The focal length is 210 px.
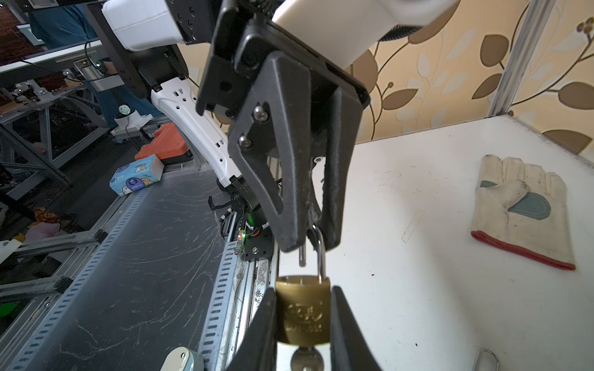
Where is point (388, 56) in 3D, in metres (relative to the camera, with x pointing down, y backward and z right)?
(-0.333, -0.595, 0.240)

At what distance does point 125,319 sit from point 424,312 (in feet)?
1.80

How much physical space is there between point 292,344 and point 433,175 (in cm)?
55.3

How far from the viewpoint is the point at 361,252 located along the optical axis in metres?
0.42

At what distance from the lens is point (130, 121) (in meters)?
1.12

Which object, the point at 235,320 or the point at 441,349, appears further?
the point at 235,320

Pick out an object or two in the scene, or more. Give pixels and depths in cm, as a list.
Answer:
- work glove [520, 206]: 41.0 cm
- key [305, 356]: 8.7 cm
- brass padlock [302, 313]: 8.6 cm
- steel shackle [320, 257]: 9.8 cm

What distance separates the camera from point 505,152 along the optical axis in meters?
0.53

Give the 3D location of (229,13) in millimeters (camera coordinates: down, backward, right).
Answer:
(-71, -94, -34)

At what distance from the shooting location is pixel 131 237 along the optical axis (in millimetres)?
563

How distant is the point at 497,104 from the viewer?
0.68 m

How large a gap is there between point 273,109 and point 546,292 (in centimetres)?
47.9

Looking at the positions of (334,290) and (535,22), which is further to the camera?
(535,22)

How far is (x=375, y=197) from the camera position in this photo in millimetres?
510

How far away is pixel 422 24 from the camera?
9.6 cm

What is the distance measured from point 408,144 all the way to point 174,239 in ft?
2.29

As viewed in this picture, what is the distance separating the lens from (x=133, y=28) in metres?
0.27

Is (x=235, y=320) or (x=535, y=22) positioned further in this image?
(x=535, y=22)
